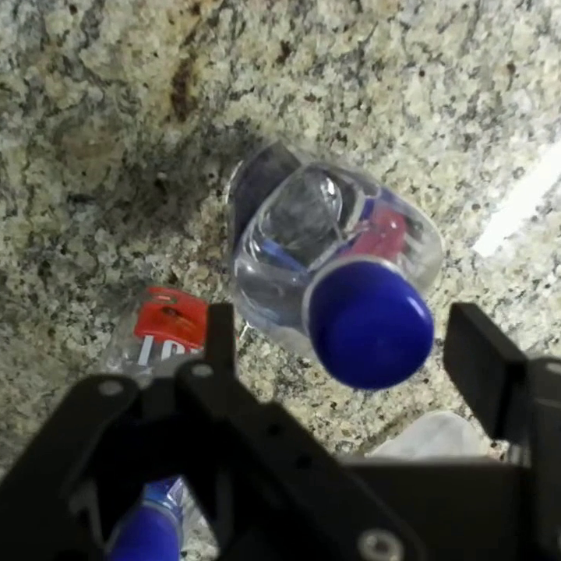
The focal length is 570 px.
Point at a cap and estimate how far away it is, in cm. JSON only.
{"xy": [368, 318], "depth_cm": 14.0}
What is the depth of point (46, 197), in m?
0.305
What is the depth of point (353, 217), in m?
0.176
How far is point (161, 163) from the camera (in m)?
0.302
